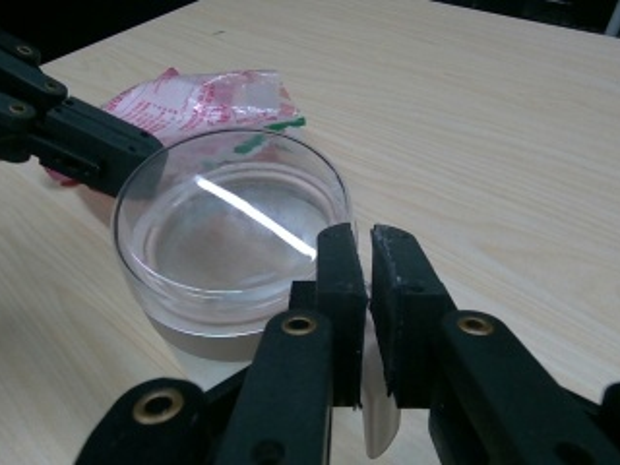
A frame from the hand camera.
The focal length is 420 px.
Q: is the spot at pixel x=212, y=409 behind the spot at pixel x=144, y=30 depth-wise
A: nope
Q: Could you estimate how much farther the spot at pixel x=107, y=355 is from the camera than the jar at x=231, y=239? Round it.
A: 8 centimetres, approximately.
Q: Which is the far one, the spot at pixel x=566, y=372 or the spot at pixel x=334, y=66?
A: The spot at pixel x=334, y=66 is farther.
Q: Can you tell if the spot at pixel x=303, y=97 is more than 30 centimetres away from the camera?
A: yep
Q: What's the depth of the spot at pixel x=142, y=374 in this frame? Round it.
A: Approximately 21 centimetres.
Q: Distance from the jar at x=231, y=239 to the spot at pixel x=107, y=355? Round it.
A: That's roughly 13 centimetres.
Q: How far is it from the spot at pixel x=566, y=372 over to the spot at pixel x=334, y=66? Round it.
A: approx 34 centimetres
